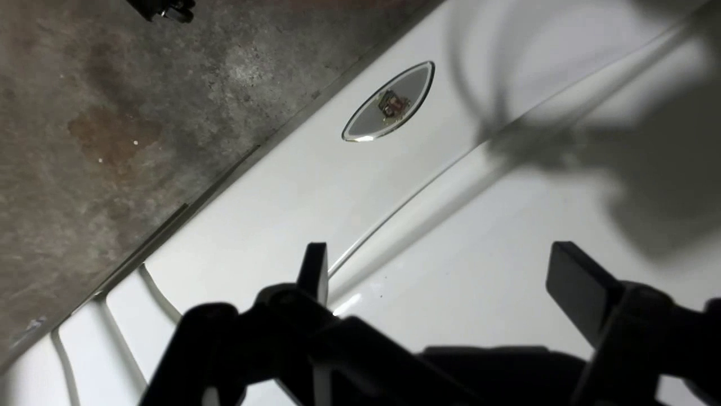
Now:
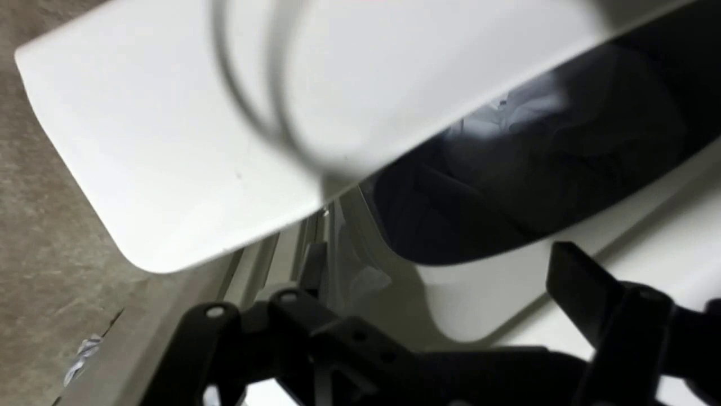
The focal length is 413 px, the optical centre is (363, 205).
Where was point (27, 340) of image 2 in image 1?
out of view
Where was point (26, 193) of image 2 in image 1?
[1, 182]
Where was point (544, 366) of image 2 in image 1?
on the gripper
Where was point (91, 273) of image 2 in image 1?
[51, 261]
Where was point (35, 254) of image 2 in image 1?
[1, 239]
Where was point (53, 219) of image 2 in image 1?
[22, 208]
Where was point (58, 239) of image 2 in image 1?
[24, 227]
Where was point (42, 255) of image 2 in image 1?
[7, 241]
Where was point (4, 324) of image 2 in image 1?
out of view
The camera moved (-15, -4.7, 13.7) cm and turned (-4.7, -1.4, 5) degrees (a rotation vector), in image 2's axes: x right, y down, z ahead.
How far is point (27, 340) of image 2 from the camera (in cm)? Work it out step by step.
Same point in image 1: out of view, so can't triangulate
Depth by eye ~ 132.0 cm
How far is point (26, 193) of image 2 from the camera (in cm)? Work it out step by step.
Same point in image 1: (1, 182)
Lens distortion: small
With the camera's turn undone = (1, 182) rotated by (4.7, 1.4, -5) degrees = (15, 179)
Shift in y = 179 - 193 = -14 px
Pixels from centre = 179 - 205 = -26 px
Depth = (focal length * move down - pixels from centre * move ahead) / shift = (413 * (-4.7) - (-26) * 13.7) / (-14) = (-1941.1 - (-356.2)) / (-14) = -1584.9 / (-14) = 113.2 cm
